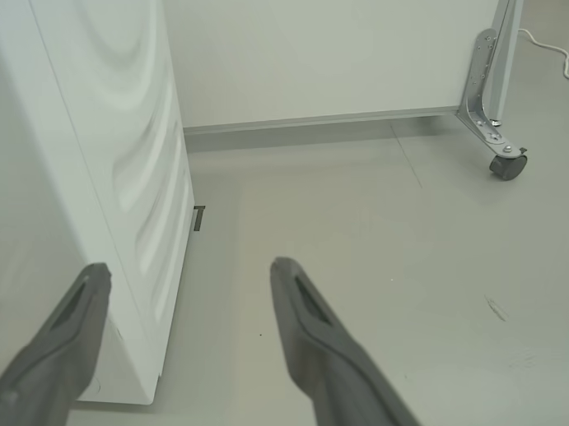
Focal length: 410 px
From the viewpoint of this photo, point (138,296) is 428 mm away.
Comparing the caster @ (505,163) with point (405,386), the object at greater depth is the caster @ (505,163).
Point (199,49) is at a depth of 772 mm.
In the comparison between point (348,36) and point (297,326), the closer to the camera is point (297,326).
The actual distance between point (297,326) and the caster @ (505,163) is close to 874 mm.
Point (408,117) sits 950 mm from the camera.
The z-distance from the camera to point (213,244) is 722 mm.
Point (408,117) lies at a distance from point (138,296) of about 732 mm.
